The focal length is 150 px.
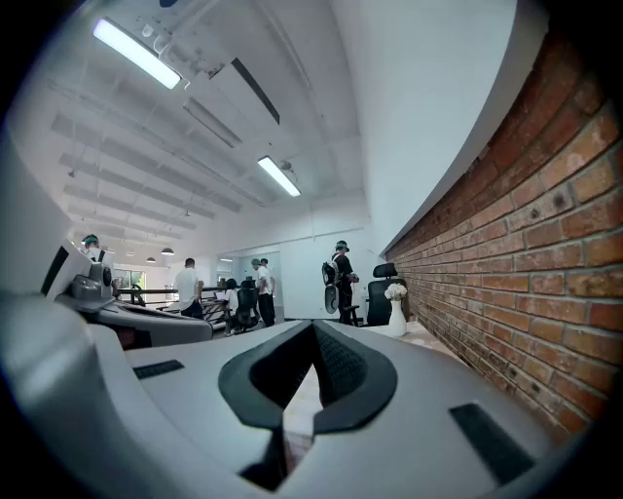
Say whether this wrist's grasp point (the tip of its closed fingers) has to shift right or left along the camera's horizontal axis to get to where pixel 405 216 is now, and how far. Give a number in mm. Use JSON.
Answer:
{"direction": "right", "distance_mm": 659}

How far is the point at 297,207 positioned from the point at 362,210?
5.770ft

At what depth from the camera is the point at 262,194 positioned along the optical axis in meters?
3.826

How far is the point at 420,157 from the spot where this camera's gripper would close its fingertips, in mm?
796

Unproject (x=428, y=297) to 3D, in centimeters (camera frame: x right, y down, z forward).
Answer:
(89.7, 38.6, 93.7)

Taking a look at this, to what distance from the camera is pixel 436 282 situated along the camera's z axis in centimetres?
80.6

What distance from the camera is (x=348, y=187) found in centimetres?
346.9

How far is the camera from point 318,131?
193.8 centimetres

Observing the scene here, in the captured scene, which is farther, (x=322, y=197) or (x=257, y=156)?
(x=322, y=197)

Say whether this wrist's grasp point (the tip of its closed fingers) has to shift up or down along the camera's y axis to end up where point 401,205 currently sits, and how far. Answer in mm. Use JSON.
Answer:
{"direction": "up", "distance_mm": 366}

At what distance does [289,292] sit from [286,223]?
188.8cm

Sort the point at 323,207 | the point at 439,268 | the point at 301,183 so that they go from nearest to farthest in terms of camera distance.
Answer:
the point at 439,268 < the point at 301,183 < the point at 323,207

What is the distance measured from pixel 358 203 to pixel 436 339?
3340mm

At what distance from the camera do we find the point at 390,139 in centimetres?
79.6

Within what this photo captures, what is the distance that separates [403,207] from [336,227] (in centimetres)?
261.8

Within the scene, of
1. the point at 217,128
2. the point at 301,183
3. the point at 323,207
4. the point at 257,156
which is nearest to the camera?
the point at 217,128

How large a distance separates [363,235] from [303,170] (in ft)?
6.445

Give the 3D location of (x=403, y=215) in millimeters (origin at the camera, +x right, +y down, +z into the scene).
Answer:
(661, -237, 966)

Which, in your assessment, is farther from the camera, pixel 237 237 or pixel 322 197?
pixel 237 237

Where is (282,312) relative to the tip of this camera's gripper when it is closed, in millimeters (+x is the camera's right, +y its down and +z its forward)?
(-867, 1784, 3847)

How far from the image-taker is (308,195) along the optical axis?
149.73 inches

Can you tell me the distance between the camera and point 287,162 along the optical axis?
83.64 inches

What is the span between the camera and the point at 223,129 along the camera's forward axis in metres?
1.317

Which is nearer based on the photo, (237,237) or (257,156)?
(257,156)

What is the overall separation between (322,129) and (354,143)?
621 mm

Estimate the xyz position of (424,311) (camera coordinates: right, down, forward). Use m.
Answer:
(0.941, 0.534, 1.009)

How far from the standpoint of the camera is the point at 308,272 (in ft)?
11.974
